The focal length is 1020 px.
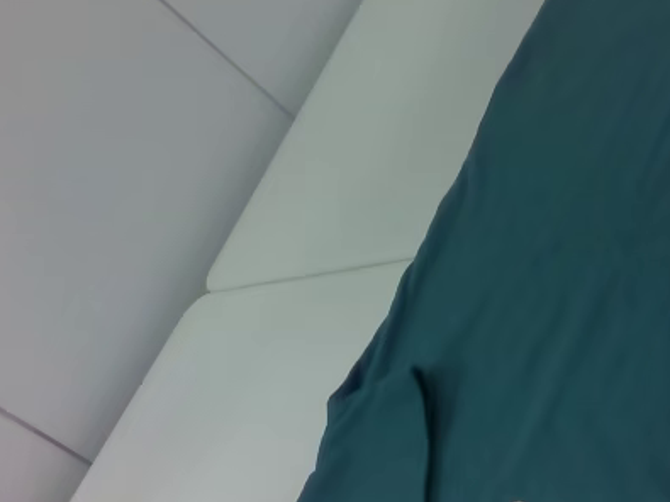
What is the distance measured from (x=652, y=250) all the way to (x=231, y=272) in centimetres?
47.1

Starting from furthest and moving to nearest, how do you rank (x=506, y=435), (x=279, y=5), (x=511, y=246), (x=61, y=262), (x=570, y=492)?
(x=279, y=5), (x=61, y=262), (x=511, y=246), (x=506, y=435), (x=570, y=492)

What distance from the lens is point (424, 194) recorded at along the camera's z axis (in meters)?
0.703

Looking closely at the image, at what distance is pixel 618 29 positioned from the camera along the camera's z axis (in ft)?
2.067

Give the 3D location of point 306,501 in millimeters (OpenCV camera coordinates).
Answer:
(-16, 138, 566)

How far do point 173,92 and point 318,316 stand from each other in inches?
14.33

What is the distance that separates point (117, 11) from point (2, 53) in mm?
117

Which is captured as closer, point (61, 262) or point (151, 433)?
point (151, 433)

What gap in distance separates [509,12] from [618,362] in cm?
39.6

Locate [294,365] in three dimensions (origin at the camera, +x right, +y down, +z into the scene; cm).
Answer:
(-2.8, 7.8, 69.7)

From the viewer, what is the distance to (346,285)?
70.9 centimetres

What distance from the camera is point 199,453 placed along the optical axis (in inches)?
28.65

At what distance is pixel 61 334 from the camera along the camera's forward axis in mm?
914

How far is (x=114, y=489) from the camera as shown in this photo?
80.4 cm

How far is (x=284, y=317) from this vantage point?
2.481 ft

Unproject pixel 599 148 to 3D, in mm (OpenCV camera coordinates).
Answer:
(148, -57, 572)

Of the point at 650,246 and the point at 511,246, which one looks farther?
the point at 511,246

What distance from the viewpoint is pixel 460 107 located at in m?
0.743

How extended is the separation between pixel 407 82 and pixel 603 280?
385 mm

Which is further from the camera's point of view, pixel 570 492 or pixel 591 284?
pixel 591 284

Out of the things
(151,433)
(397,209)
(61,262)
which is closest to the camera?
(397,209)

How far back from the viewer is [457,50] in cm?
81.1

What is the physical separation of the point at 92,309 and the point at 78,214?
86mm
